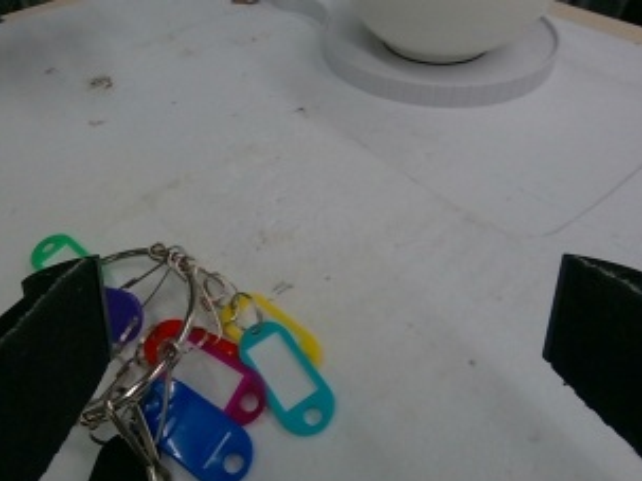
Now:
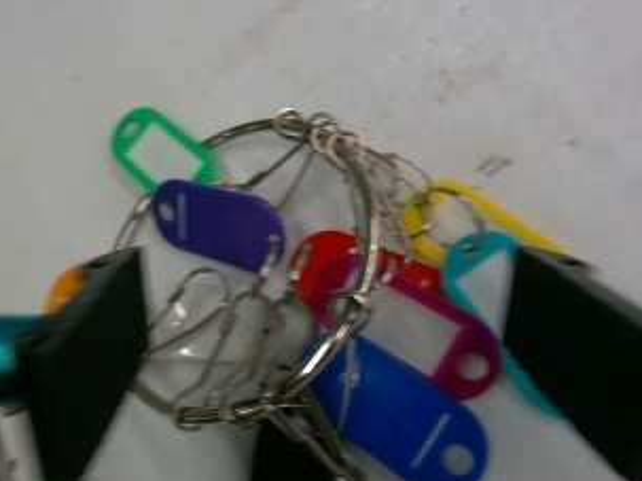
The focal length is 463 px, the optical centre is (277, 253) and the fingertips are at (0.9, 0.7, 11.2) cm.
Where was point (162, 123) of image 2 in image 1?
[72, 246]
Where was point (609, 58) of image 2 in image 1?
[352, 235]
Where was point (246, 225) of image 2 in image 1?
[116, 308]
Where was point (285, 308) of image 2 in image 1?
[135, 366]
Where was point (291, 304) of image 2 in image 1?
[140, 364]
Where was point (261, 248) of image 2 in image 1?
[125, 323]
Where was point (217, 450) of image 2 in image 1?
[71, 466]
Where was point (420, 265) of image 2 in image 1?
[227, 342]
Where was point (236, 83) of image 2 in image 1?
[129, 226]
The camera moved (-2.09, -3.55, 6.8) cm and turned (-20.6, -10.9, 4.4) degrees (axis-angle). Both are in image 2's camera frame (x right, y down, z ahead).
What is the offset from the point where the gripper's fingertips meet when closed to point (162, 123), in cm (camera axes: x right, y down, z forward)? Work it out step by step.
Same point in image 1: (72, 246)
Lens distortion: small
Corrected for the turn = (72, 246) rotated by (20.6, 10.9, -4.4) degrees = (155, 90)
Shift in y = 90 - 123 = -33 px
Pixels from centre = 90 - 253 = -163 px
Depth = (focal length · move down - pixels from centre · move ahead) / shift = (463 · (-3.55) - (-163) · 6.8) / (-33) = (-1643.65 - (-1108.4)) / (-33) = -535.25 / (-33) = 16.2 cm
Right of the camera = (x - centre x) · depth / focal length = (162 - 277) · 16.2 / 463 = -4.0 cm
Down from the camera = (y - centre y) · depth / focal length = (123 - 253) · 16.2 / 463 = -4.5 cm
Offset = (right, down, depth) - fingertips = (-4.0, -4.5, 16.2) - (0.9, 0.7, 11.2) = (-4.9, -5.2, 5.0) cm
Between the fingers? no
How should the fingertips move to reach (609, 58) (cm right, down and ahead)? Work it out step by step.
Same point in image 1: (352, 235)
Lens distortion: small
Corrected for the turn = (352, 235) rotated by (20.6, 10.9, -4.4) degrees = (450, 41)
Shift in x = 450 - 609 = -159 px
Pixels from centre = 450 - 277 = 173 px
Depth = (focal length · move right - pixels from centre · move ahead) / shift = (463 · (-2.09) - 173 · 6.8) / (-159) = (-967.67 - 1176.4) / (-159) = -2144.07 / (-159) = 13.5 cm
Right of the camera ≈ 9.8 cm
Down from the camera ≈ -5.8 cm
Offset = (right, down, depth) - fingertips = (9.8, -5.8, 13.5) - (0.9, 0.7, 11.2) = (8.9, -6.5, 2.3) cm
Between the fingers? no
